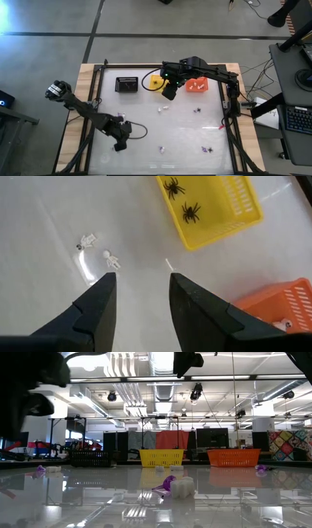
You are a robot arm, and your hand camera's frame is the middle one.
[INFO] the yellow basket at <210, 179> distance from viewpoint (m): 0.369
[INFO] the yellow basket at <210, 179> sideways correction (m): 0.119 right
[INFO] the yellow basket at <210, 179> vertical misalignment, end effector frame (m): 0.021 up
